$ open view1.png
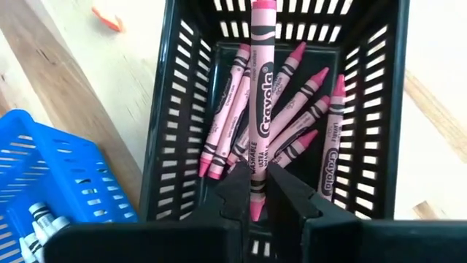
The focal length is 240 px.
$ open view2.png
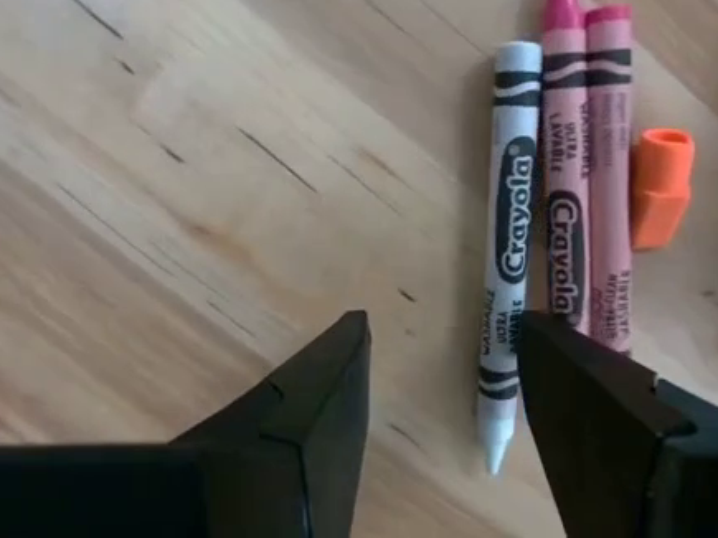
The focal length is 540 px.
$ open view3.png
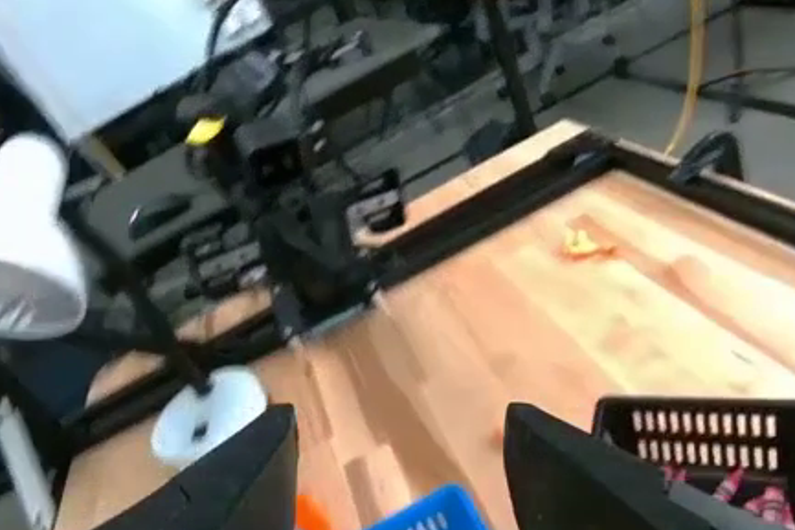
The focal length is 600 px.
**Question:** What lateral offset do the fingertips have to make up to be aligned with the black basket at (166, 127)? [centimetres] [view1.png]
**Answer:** Left 4.8cm

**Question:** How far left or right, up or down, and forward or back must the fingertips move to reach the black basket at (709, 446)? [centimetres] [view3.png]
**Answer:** Right 20.3cm, then down 13.6cm, then forward 21.0cm

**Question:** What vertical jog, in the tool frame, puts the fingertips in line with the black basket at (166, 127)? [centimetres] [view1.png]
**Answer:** Up 1.4cm

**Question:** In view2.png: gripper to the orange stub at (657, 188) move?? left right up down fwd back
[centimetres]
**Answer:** Right 4.1cm, then up 2.8cm, then forward 0.7cm

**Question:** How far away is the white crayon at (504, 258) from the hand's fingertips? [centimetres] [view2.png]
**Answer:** 1.8cm

